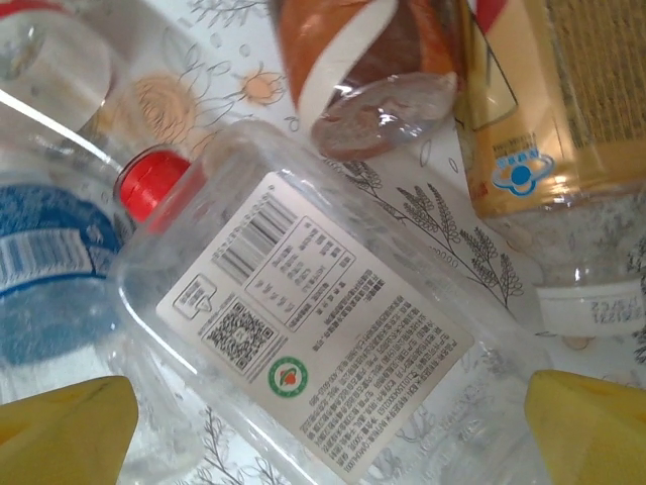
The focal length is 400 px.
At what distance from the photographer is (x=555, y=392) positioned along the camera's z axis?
0.083m

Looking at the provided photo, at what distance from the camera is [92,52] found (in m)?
0.166

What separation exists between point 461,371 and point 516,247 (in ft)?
0.193

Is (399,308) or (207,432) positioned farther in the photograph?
(207,432)

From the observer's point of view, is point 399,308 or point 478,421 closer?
point 399,308

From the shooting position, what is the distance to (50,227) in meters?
0.139

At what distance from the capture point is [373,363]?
12.4cm

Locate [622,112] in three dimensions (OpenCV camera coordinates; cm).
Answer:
(8.4, -3.6, 11.0)

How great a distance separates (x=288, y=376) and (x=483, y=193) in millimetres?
90

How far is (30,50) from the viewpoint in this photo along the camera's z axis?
0.477 ft

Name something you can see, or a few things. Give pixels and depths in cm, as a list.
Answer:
- white printed label (323, 353): 12.5 cm

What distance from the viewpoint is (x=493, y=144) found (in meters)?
0.129

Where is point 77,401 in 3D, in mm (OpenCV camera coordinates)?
(-49, 31, 76)

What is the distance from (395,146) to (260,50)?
8.2 centimetres

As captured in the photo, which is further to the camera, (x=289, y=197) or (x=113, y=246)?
(x=113, y=246)

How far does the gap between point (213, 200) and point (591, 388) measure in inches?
4.51

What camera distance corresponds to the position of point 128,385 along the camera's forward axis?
9.2 cm

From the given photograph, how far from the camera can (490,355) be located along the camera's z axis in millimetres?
169
